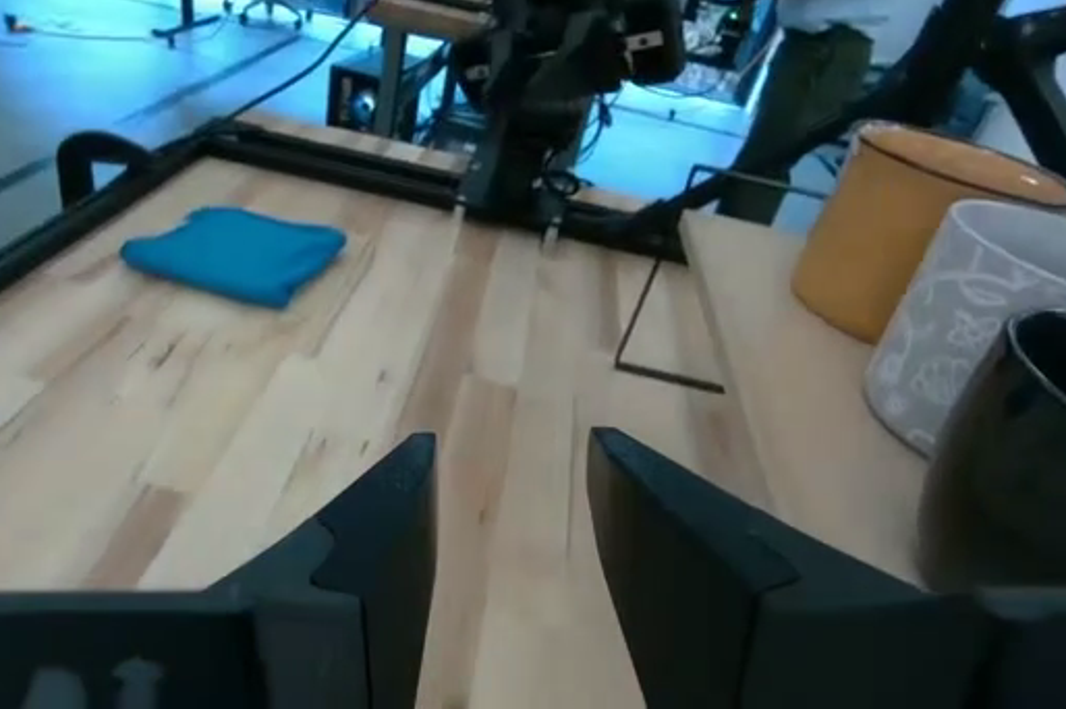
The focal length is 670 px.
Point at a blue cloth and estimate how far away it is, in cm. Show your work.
Position in the image: (241, 253)
Endpoints: (151, 237), (322, 271)
Size in pixels = sqrt((322 - 151)^2 + (271 - 237)^2) = 174 px
Actual size: about 15.1 cm
Depth = focal length * actual size / size in pixels = 670 * 15.1 / 174 = 58.1 cm
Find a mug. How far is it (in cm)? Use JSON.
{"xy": [1011, 525], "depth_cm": 19.7}
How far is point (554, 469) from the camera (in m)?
0.462
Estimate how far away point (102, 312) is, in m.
0.512
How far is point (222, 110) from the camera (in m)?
3.155
